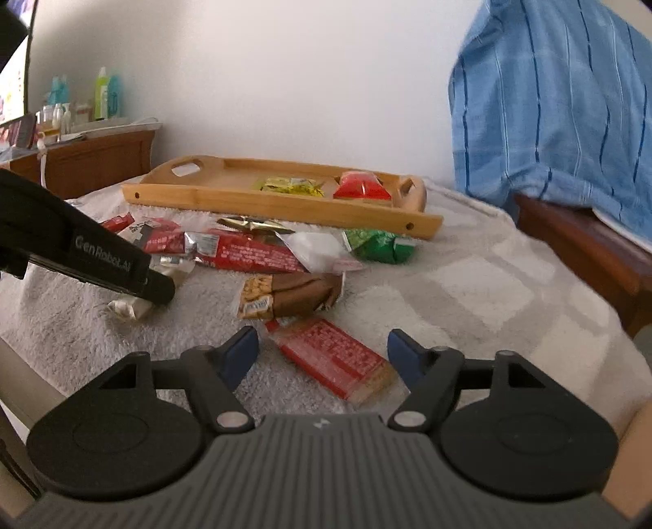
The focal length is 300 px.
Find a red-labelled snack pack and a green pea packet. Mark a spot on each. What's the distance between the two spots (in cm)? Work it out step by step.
Red-labelled snack pack: at (356, 184), depth ≈ 32.4 cm
Green pea packet: at (370, 245), depth ≈ 23.6 cm
Offset in the image plane ≈ 7.1 cm
Depth offset = 32.4 - 23.6 = 8.8 cm
Total distance = √(offset in the image plane² + depth offset²) = √(7.1² + 8.8²) = 11.3 cm
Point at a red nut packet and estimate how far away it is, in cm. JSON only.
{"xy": [218, 248], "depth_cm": 21.9}
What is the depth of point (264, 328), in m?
0.167
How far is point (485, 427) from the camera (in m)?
0.049
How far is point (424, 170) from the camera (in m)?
0.727
